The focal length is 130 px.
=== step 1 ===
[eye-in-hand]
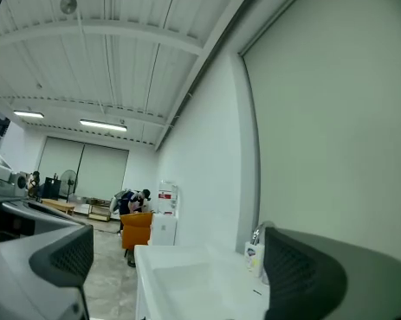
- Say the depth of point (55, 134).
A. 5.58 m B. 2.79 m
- B. 2.79 m
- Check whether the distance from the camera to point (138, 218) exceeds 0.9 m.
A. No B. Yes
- B. Yes
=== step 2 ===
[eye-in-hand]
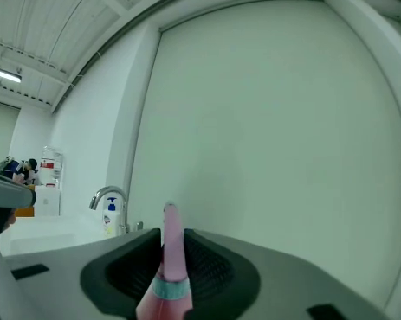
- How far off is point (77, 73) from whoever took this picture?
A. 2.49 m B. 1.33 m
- B. 1.33 m
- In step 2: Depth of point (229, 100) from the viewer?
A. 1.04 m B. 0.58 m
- B. 0.58 m
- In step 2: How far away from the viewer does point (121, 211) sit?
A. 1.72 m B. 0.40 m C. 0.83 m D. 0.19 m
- B. 0.40 m
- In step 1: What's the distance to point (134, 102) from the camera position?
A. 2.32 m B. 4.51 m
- A. 2.32 m
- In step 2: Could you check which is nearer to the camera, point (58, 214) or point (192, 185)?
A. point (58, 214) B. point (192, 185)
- B. point (192, 185)
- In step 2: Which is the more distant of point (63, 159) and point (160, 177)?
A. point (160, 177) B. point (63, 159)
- B. point (63, 159)
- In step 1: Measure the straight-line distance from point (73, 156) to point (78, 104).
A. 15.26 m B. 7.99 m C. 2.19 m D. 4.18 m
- C. 2.19 m
